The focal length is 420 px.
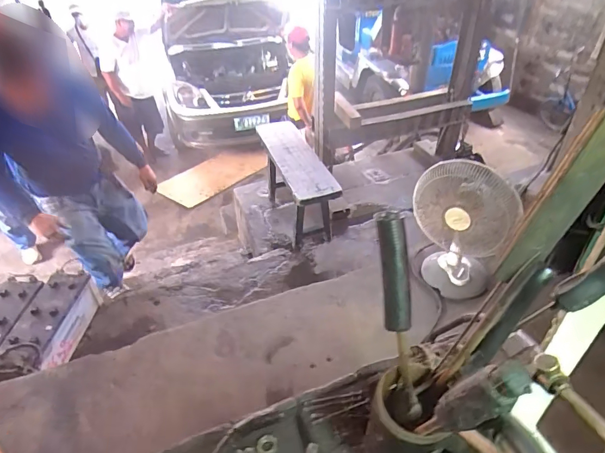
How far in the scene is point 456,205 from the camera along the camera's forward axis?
1.56m

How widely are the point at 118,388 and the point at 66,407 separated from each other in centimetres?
17.1

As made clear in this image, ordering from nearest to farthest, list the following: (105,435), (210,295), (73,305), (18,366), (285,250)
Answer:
(105,435) < (18,366) < (73,305) < (210,295) < (285,250)

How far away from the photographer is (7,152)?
5.603 ft

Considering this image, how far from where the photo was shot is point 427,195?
1.71 meters

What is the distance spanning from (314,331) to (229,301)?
62.7 centimetres

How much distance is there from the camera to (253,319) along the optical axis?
5.757ft

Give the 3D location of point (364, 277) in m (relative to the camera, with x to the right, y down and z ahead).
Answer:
(0.287, 0.232, 1.910)

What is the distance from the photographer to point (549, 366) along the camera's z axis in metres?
0.36

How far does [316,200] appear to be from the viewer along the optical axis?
2.08 metres

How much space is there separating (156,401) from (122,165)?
1538mm

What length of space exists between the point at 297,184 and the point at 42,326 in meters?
1.29

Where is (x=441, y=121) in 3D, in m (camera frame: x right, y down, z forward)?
(0.907, -0.686, 2.701)

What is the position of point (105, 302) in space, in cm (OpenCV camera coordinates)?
(-98.0, 38.1, 213.7)

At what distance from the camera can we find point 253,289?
7.161 feet

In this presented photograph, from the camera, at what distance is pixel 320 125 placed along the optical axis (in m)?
2.38

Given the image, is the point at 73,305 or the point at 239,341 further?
the point at 73,305

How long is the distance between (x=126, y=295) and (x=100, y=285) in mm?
211

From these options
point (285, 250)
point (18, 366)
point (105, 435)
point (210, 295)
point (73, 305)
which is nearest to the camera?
point (105, 435)

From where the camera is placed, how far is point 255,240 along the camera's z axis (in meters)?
2.48

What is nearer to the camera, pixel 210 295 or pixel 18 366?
pixel 18 366

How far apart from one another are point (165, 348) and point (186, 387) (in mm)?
169

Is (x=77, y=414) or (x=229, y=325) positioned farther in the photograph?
(x=229, y=325)
